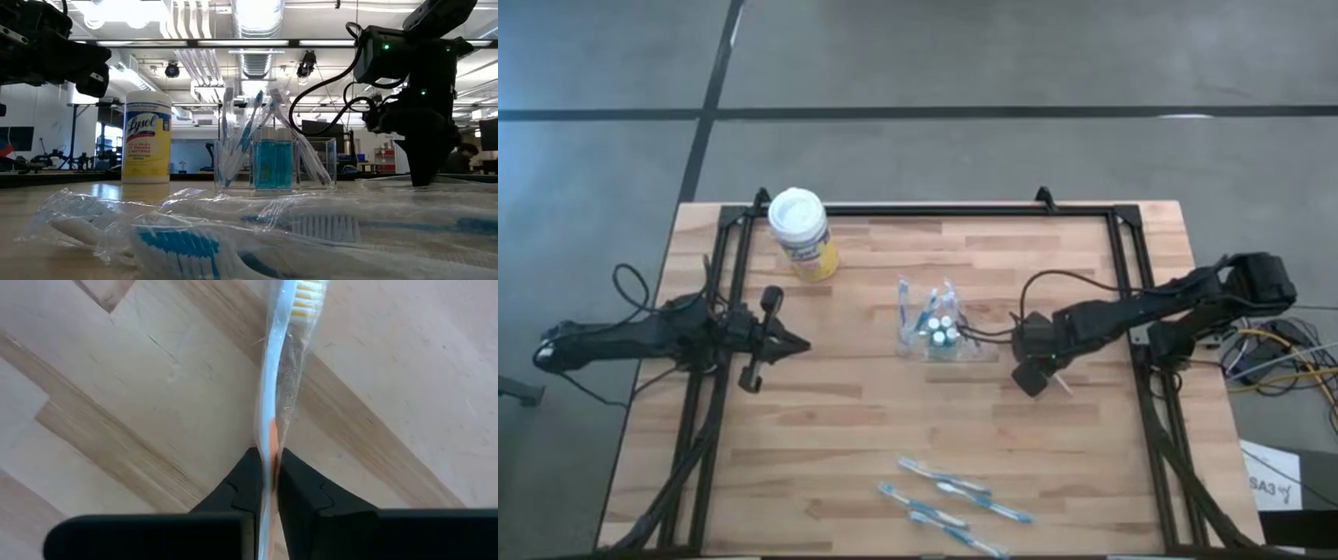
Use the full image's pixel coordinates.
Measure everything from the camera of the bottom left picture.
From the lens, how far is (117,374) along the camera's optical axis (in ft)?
0.348

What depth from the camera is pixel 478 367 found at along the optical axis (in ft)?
0.354

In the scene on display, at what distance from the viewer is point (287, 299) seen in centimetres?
9.4

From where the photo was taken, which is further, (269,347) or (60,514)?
(60,514)

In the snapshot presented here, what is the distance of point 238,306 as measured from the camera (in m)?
0.099

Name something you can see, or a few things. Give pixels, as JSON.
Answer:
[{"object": "clear wrapper", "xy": [274, 374]}]

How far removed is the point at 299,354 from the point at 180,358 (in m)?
0.048

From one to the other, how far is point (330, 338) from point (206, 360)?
5.2 centimetres

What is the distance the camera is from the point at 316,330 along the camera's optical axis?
0.328 ft

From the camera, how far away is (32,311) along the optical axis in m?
0.099

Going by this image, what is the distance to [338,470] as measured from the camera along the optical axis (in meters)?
0.118

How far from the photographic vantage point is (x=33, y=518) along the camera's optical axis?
123 mm

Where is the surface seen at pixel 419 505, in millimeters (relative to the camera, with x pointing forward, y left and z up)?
(123, -85, -44)

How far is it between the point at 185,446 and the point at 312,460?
5.9 centimetres

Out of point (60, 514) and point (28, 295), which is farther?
point (60, 514)

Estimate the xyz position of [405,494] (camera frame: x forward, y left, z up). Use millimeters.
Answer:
(123, -77, -38)

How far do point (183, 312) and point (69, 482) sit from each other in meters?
0.095
